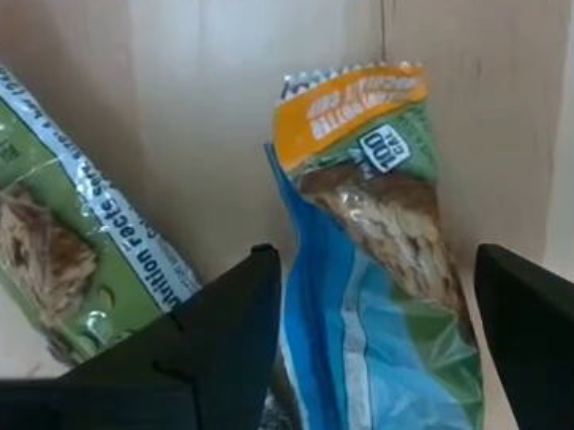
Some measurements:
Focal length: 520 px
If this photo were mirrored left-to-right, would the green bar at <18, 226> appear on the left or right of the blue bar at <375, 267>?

Right

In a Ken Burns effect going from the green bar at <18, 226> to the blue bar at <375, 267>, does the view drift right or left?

Right

